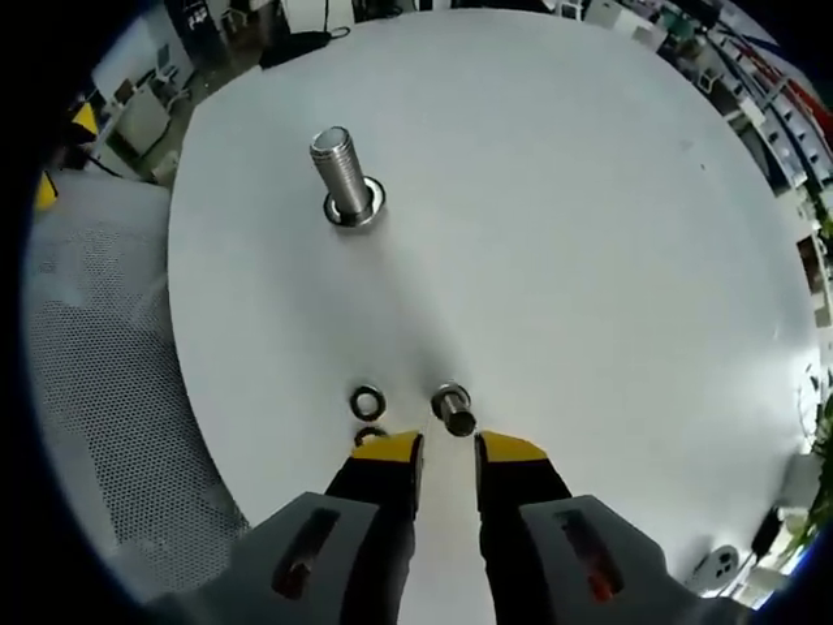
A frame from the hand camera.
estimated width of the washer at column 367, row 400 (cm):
2.0
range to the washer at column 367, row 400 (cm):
14.1
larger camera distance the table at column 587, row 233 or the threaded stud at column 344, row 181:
table
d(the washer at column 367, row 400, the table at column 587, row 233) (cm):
17.8
